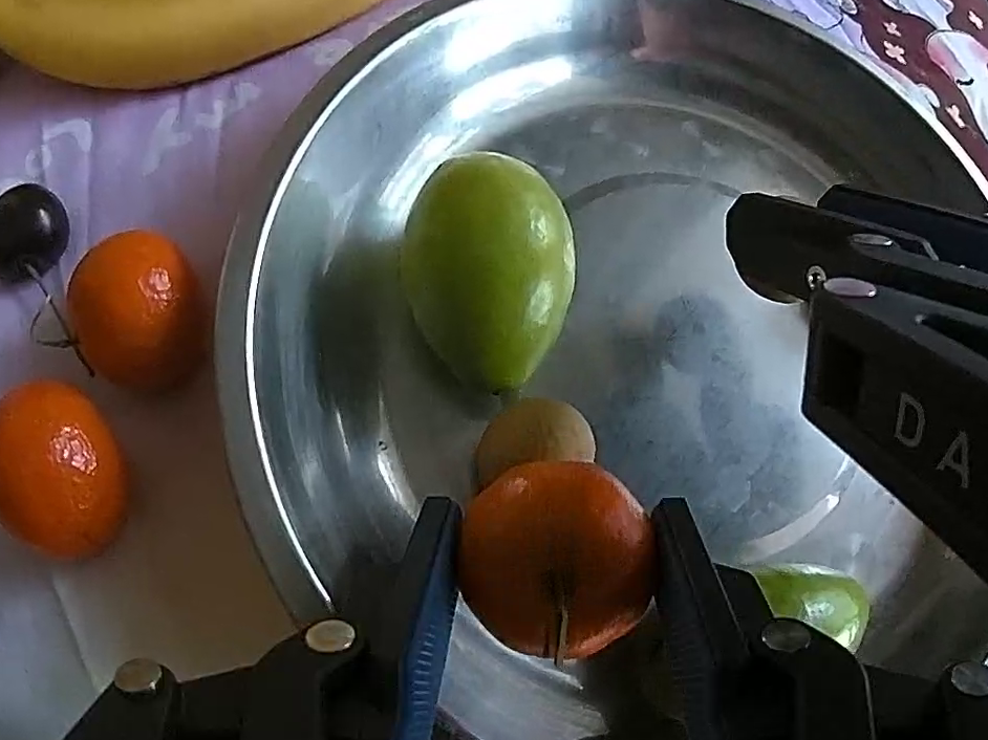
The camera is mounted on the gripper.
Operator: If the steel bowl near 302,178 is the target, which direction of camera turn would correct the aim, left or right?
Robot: left
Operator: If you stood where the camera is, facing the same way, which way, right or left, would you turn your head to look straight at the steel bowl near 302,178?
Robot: left
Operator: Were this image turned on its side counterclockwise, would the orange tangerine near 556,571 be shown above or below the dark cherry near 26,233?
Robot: above
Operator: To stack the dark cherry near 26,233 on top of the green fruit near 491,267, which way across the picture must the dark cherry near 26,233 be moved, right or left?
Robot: right
